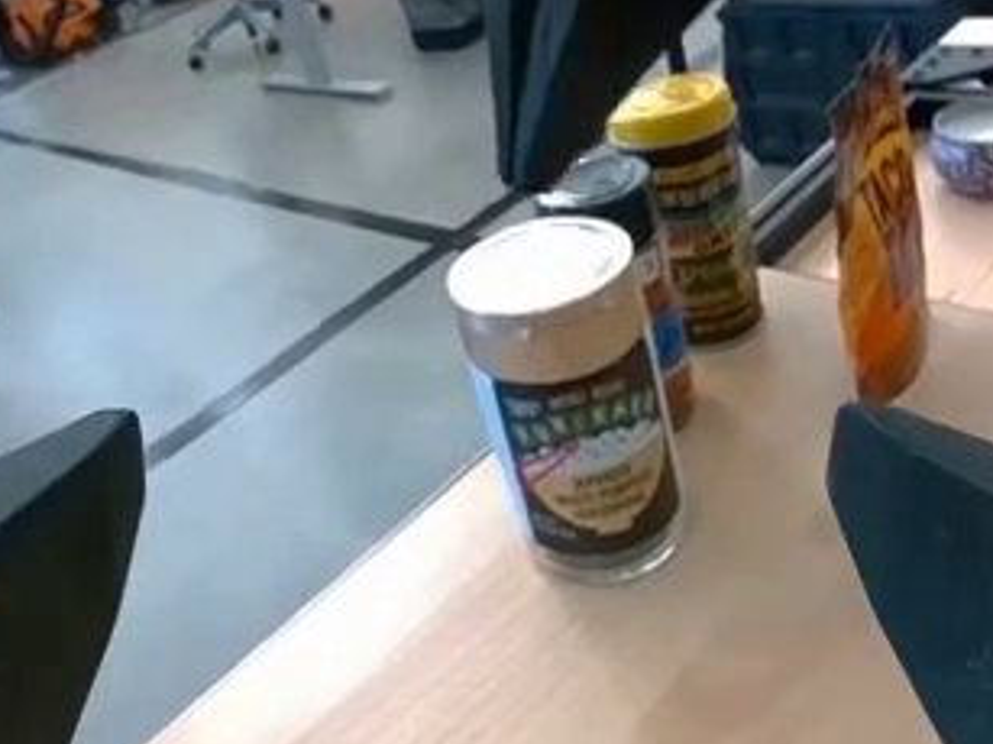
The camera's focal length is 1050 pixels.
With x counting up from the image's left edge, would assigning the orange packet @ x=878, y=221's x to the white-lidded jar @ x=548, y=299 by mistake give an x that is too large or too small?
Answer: too large
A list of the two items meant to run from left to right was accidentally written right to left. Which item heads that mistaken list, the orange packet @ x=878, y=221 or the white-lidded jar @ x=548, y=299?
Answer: the orange packet
